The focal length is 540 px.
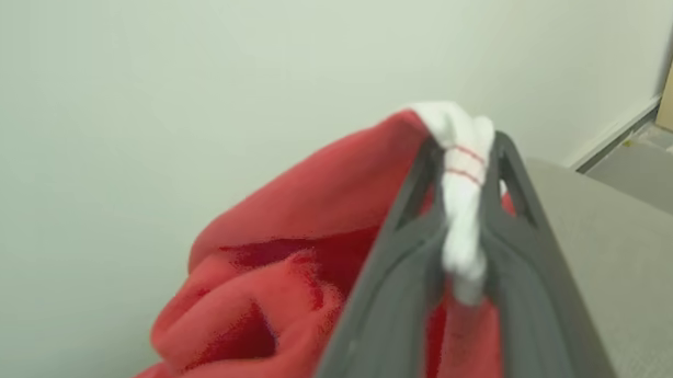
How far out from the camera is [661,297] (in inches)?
15.53

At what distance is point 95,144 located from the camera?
433mm

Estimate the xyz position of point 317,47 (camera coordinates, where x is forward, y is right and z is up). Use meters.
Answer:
(0.525, -0.018, 0.138)

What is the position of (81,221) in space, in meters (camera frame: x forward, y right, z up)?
(0.450, -0.186, -0.023)

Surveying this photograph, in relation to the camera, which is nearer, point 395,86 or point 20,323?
point 20,323

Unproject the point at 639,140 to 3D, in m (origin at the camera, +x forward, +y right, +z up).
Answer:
(1.259, 0.785, 0.119)

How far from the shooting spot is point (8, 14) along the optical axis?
366 millimetres

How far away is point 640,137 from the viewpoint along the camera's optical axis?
1.25 m

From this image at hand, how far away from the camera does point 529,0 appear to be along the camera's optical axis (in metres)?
0.72

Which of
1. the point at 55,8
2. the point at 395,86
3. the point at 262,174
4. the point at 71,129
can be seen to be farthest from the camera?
the point at 395,86

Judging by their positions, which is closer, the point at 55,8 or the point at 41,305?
the point at 55,8

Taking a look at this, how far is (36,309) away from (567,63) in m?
0.81

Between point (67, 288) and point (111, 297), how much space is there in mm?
36

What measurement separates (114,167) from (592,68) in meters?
0.86

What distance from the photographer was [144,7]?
415 mm

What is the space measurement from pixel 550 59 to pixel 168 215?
0.64m

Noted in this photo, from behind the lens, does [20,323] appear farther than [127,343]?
No

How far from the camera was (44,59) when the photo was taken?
1.277 feet

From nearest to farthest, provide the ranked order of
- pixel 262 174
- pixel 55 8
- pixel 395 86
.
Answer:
1. pixel 55 8
2. pixel 262 174
3. pixel 395 86

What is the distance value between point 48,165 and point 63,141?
0.02 m

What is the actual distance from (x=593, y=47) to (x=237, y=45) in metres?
0.73

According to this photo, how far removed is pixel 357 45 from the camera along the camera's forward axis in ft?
1.82

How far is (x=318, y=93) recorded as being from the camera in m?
0.55
